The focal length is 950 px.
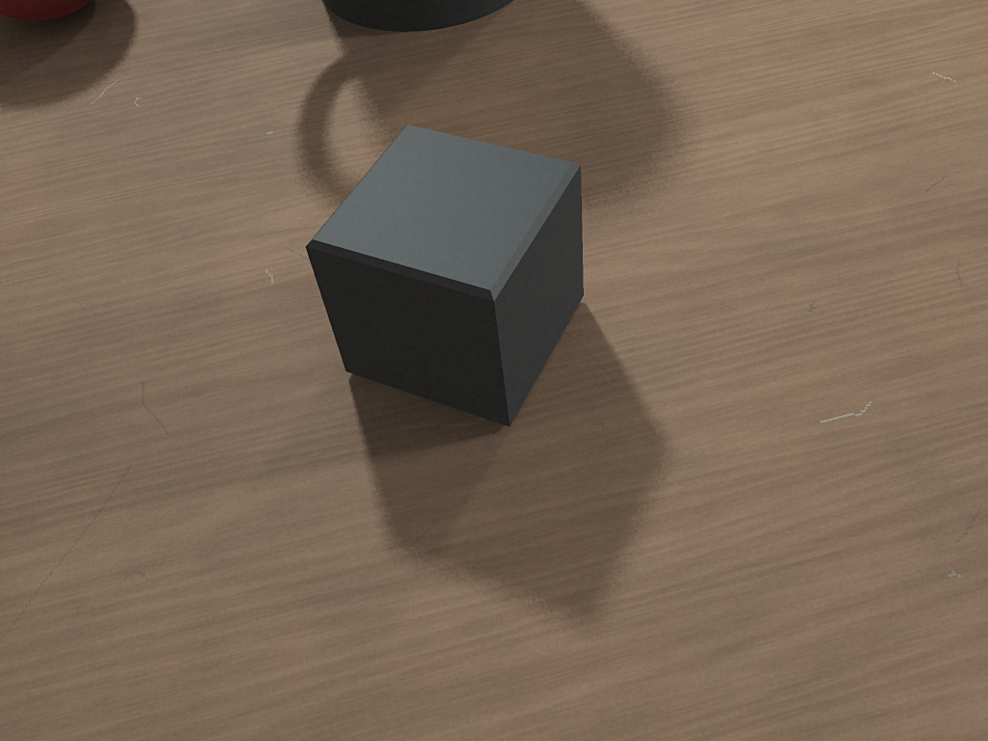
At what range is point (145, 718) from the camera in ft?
0.650

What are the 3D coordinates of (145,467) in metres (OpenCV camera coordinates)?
(-0.088, 0.024, 0.239)

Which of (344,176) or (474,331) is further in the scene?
(344,176)

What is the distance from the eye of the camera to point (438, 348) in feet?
0.735

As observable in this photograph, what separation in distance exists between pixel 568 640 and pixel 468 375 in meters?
0.065

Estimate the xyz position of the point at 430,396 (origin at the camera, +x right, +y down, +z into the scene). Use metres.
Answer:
(-0.016, 0.006, 0.242)

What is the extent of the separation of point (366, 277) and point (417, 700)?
9.2 cm

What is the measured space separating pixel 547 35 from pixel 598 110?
0.165 feet

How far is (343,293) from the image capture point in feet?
0.737

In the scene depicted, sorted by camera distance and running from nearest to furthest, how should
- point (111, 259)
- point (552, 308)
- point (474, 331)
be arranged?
point (474, 331) → point (552, 308) → point (111, 259)

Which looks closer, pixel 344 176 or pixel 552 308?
pixel 552 308

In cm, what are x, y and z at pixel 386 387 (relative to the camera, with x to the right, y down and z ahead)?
(-2.8, 0.4, 24.9)

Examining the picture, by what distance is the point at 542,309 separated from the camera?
232mm

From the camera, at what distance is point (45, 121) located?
1.119 ft

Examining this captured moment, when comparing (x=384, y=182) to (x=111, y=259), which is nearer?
(x=384, y=182)

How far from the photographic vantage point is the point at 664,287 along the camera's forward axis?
0.863 ft

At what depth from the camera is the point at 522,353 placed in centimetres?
22.8

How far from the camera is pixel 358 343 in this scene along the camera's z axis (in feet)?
0.781

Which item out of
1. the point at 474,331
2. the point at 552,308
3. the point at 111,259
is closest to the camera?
the point at 474,331

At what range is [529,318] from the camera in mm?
225

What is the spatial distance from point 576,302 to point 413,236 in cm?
6.0

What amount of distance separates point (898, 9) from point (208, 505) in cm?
28.8

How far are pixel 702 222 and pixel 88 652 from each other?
196 millimetres
